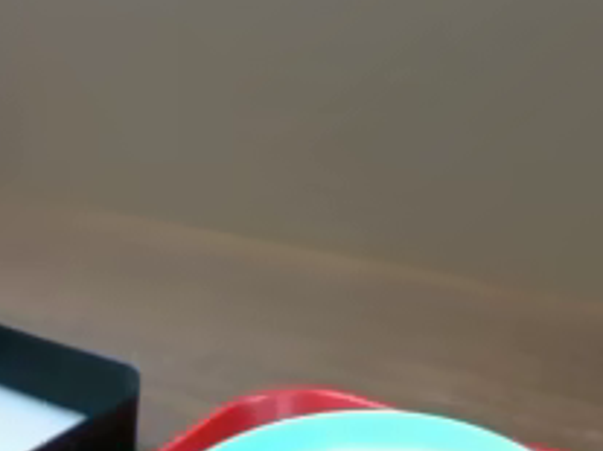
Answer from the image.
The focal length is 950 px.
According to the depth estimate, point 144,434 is 49.2 cm from the camera.
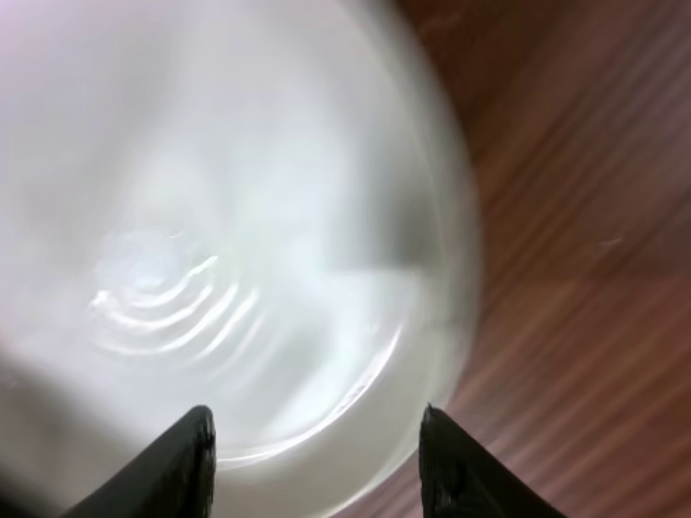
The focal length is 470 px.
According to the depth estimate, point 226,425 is 15.0 cm from the camera.
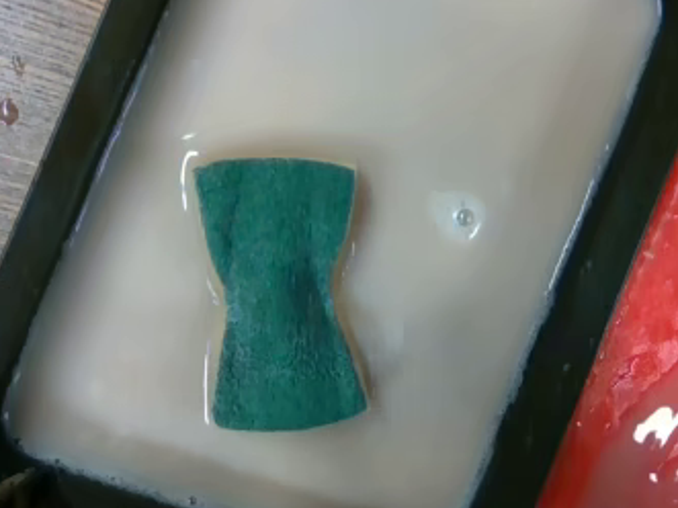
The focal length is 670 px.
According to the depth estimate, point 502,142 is 25.0 cm from the camera.
